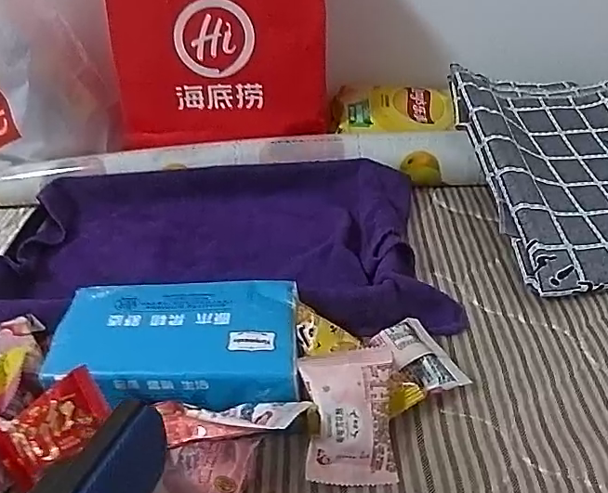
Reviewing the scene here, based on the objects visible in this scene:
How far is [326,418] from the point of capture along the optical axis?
0.298m

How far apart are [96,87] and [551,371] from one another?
0.562 metres

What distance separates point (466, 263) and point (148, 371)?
0.281 m

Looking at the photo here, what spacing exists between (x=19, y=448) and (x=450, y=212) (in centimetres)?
42.7

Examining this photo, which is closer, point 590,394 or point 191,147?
point 590,394

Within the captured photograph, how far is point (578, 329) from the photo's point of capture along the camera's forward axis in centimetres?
39.0

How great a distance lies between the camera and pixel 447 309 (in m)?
0.404

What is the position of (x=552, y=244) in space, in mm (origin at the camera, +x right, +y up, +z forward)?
(196, 1, 424)

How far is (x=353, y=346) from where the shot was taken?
325 mm

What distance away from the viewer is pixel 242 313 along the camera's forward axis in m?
0.342

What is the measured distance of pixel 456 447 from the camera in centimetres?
31.8

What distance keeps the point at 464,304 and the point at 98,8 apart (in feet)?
1.795

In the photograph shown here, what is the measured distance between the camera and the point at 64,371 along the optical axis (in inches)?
12.22

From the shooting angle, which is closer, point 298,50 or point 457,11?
point 298,50

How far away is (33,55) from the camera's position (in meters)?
0.537

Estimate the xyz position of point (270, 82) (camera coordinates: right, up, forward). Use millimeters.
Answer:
(-38, 166, 568)

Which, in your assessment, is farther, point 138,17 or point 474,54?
point 474,54
